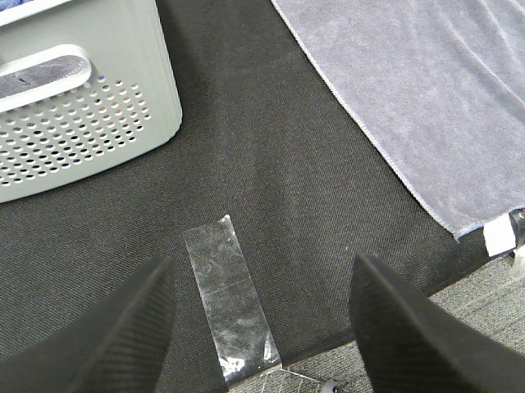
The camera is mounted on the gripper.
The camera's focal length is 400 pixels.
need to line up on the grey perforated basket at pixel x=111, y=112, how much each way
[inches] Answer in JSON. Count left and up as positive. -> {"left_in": 4.7, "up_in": 0.2}
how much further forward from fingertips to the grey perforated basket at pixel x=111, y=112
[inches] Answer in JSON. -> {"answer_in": 9.1}
